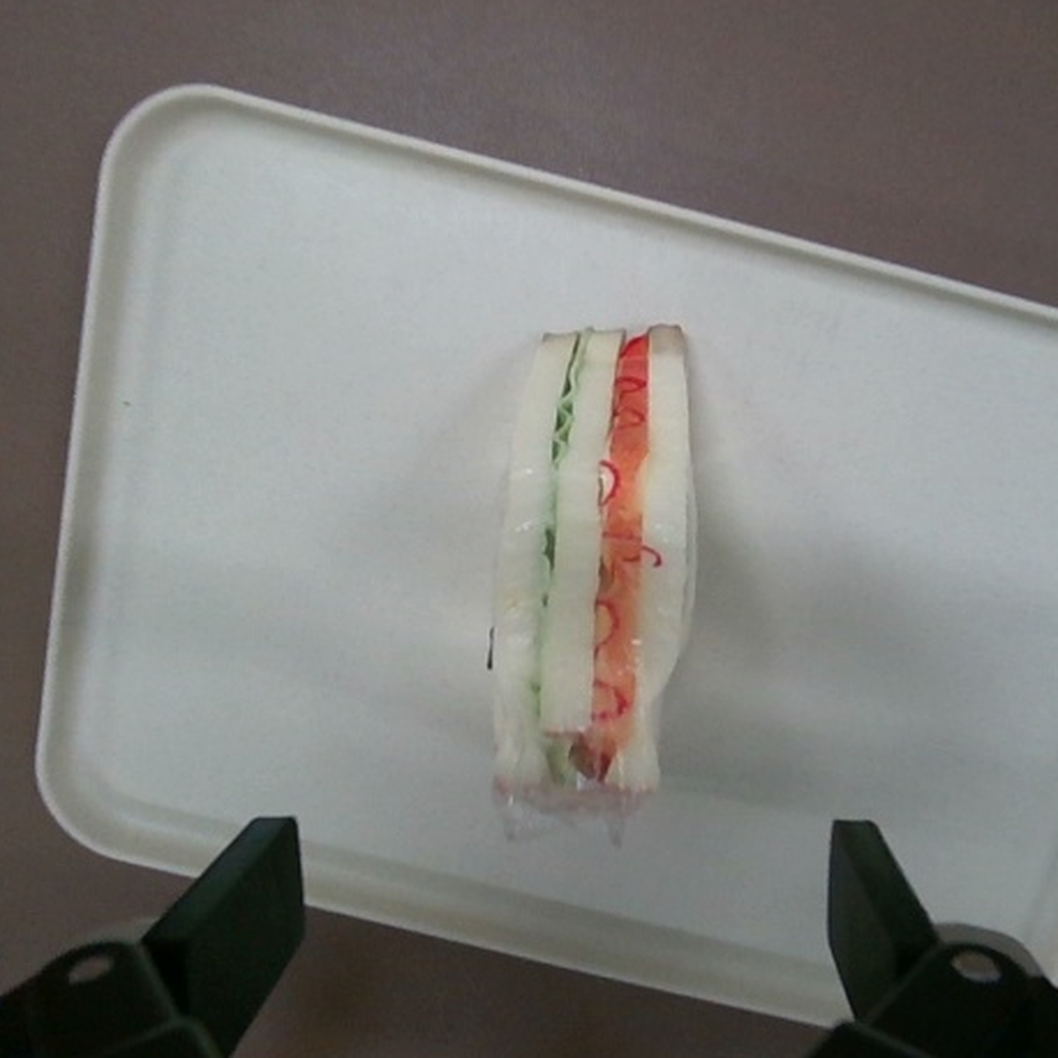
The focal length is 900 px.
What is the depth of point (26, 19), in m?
0.28
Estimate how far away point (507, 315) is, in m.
0.29
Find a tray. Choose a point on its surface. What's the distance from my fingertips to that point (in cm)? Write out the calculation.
Where the fingertips would meet: at (572, 832), depth ≈ 16.3 cm
Tray: at (980, 500), depth ≈ 30.0 cm
Ahead = object depth − fingertip depth = 30.0 − 16.3 = 13.7 cm
Right of the fingertips ≈ 12.7 cm
Down from the fingertips ≈ -6.8 cm
Distance = √(ahead² + right² + down²) = √(13.7² + 12.7² + (-6.8)²) = 19.9 cm
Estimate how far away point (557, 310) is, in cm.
29.1
